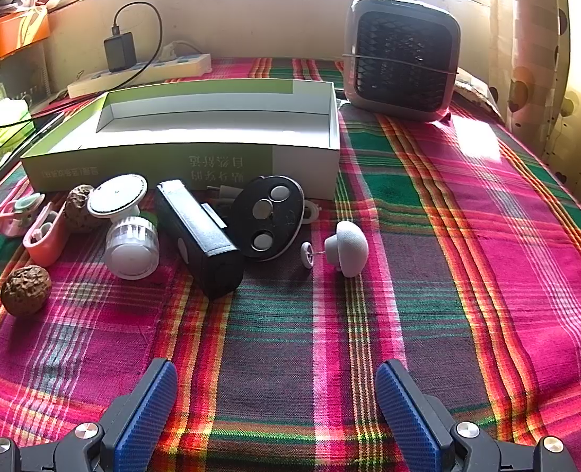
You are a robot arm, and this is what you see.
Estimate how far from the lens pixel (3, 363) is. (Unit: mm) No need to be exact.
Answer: 105 millimeters.
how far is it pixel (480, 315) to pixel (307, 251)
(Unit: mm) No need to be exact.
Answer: 93 millimeters.
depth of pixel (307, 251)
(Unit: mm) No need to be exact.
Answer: 158 millimeters.
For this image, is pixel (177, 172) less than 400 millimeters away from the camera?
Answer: Yep.
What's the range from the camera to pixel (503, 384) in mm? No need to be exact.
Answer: 111 millimeters.
